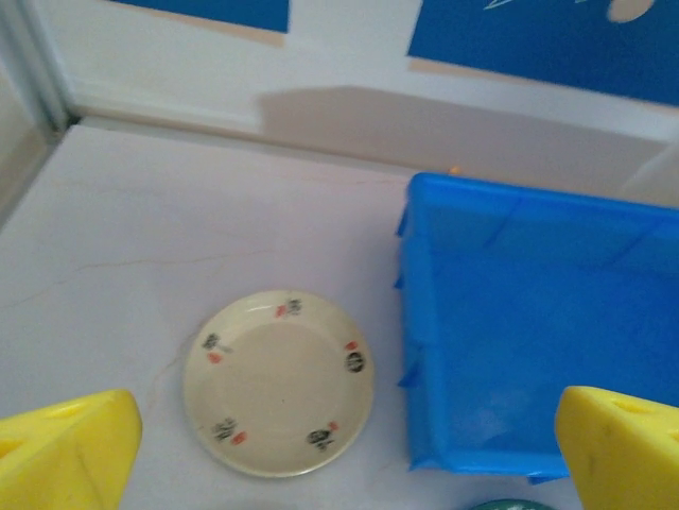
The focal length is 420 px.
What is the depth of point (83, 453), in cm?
7.6
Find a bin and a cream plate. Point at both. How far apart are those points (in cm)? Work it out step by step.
Bin: at (541, 329), depth ≈ 40.8 cm
Cream plate: at (278, 383), depth ≈ 34.3 cm
Gap in the image plane ≈ 25.1 cm
Depth gap = 40.8 - 34.3 = 6.5 cm
Total distance = √(gap in the image plane² + depth gap²) = √(25.1² + 6.5²) = 25.9 cm
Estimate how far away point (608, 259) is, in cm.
45.1
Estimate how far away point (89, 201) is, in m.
0.42
